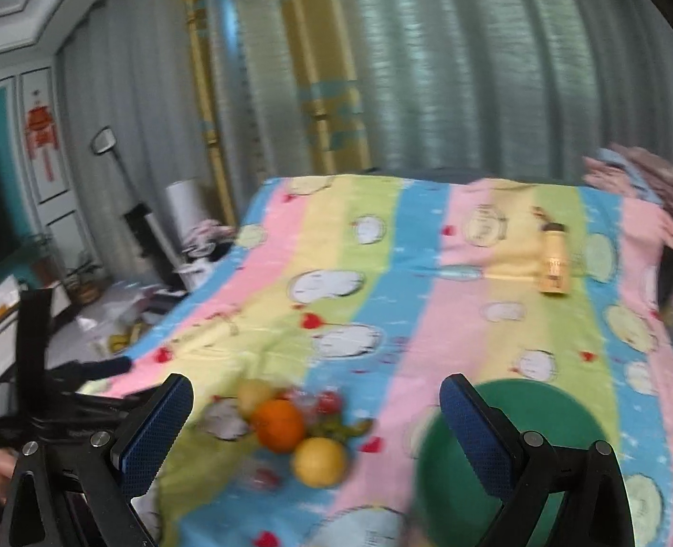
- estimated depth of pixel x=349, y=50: 32 inches
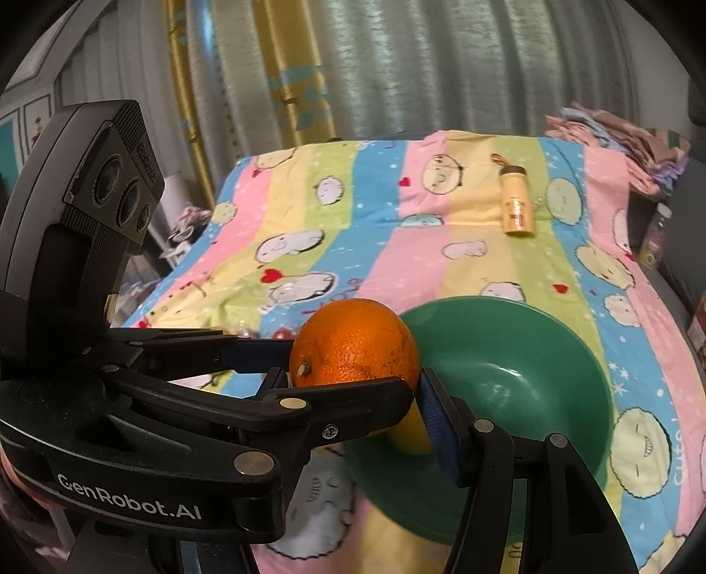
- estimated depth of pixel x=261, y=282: 17 inches
